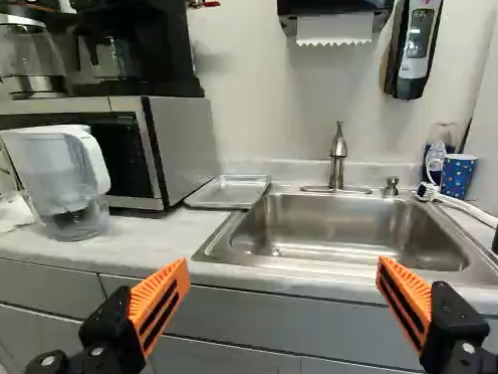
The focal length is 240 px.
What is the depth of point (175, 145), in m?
0.680
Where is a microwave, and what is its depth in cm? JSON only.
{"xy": [156, 141], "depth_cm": 59.9}
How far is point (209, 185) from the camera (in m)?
0.892
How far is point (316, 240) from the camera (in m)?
0.888
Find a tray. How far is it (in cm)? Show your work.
Position in the image: (227, 191)
Edge pixels: (196, 192), (265, 192)
Apparent size = 265 − 196 = 69 px
Actual size ≈ 23.6 cm
Depth = focal length × actual size ÷ apparent size = 240 × 23.6 ÷ 69 = 82.1 cm
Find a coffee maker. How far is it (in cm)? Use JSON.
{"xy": [132, 50], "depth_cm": 66.6}
